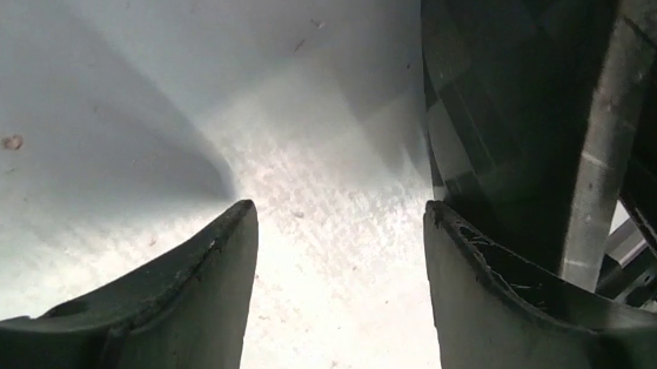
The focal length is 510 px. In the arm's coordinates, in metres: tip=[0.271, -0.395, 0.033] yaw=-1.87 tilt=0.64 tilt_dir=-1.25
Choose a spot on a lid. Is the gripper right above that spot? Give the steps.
Lid: pixel (537, 45)
Where the gripper would land: (305, 178)
Gap right in the image: about 0.024 m
Gap up in the image: about 0.058 m
Image right, in the arm's axes = (cos(yaw), sin(yaw)) = (cos(-1.87), sin(-1.87)) = (-0.295, -0.956)
Image up, in the arm's axes = (-sin(yaw), cos(yaw)) = (0.956, -0.295)
Move = gap right * image right + gap up * image up = 0.024 * (-0.295, -0.956) + 0.058 * (0.956, -0.295) = (0.048, -0.040) m
New position = tip + move = (0.271, -0.395) + (0.048, -0.040) = (0.319, -0.435) m
Distance to move = sqrt(0.048^2 + (-0.040)^2) = 0.062 m
Lined up (within 0.02 m)? 0.062 >= 0.02, so no
